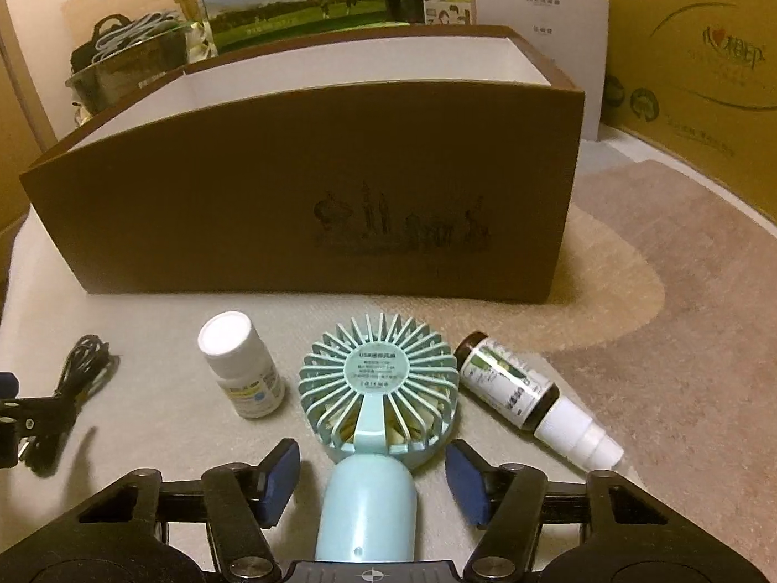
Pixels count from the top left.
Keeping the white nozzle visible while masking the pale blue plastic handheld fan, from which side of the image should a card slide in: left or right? left
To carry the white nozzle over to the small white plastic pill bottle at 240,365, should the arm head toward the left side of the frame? yes
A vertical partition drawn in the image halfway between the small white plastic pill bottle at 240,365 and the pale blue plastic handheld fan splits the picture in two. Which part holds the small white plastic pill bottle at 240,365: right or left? left
